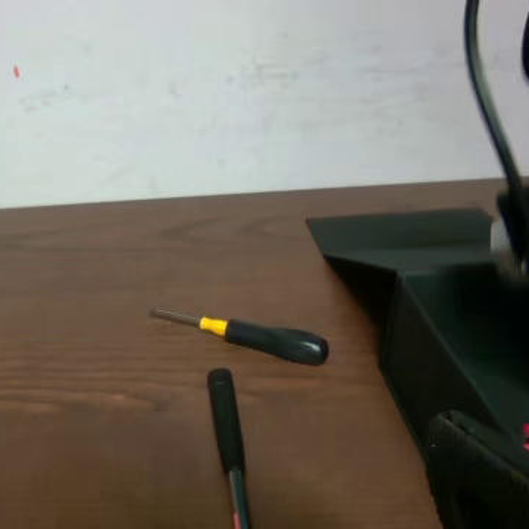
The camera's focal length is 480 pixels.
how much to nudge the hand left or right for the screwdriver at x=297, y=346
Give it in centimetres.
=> Right: 7.1cm.
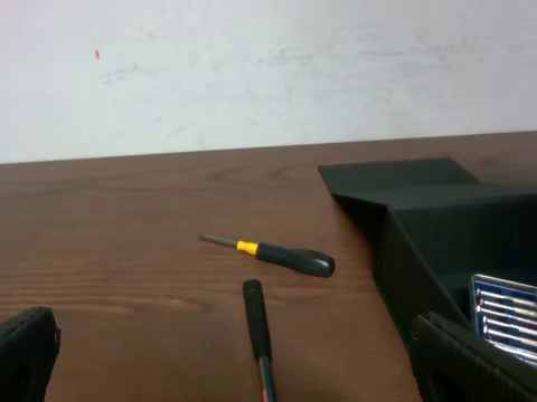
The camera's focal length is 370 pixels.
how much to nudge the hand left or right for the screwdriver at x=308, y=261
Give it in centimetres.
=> Right: 6.8cm.
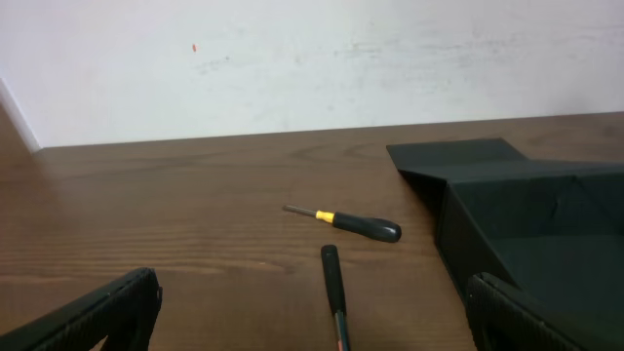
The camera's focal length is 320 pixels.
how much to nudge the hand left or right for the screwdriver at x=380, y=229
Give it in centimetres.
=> Right: 7.1cm.
